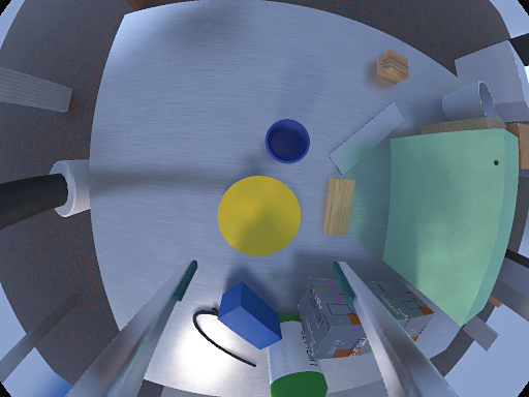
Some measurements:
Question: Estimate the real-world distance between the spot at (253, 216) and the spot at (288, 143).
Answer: 0.09 m.

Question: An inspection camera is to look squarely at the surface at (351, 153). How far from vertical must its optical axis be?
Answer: 0 degrees.

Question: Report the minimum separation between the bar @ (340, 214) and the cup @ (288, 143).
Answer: 0.05 m.

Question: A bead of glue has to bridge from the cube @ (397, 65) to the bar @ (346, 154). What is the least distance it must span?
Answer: 0.03 m.

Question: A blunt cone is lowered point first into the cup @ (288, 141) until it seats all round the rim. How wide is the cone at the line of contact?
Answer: 0.04 m.

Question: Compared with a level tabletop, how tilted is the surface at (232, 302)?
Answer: 90 degrees.

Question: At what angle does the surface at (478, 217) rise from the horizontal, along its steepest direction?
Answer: 90 degrees.

